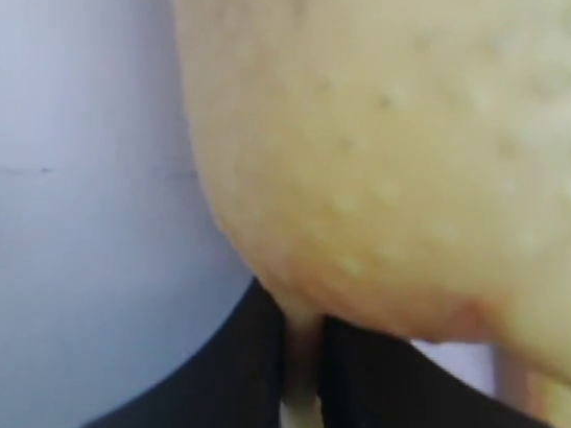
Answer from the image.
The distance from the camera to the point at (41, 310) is 15 centimeters.
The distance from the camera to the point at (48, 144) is 13 centimeters.
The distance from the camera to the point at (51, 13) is 13 centimeters.
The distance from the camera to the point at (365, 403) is 6 centimeters.
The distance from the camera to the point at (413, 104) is 7 centimeters.
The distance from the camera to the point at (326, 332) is 9 centimeters.
